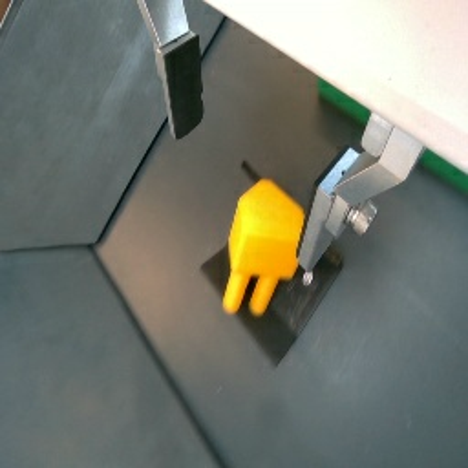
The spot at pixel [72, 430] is 3 inches above the table.
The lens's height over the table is 13 inches.
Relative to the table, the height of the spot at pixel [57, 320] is 2 inches.
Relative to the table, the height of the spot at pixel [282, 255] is 3 inches.
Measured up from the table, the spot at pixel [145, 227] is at 0 inches.
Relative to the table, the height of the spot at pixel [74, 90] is 3 inches.
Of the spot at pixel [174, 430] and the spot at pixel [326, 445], the spot at pixel [326, 445] is lower.
